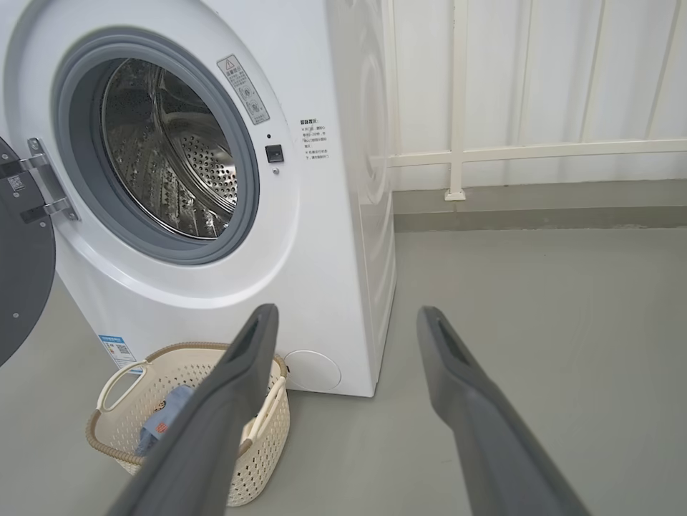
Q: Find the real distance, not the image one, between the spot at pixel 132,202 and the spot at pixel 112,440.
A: Roughly 37.6 centimetres.
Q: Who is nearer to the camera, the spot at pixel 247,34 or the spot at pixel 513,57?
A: The spot at pixel 247,34.
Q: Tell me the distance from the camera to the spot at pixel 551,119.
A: Roughly 107.0 centimetres.
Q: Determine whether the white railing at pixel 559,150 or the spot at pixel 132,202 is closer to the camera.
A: The spot at pixel 132,202.
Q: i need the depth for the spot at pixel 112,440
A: Roughly 52.6 centimetres.
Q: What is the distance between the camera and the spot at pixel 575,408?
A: Roughly 56.6 centimetres.
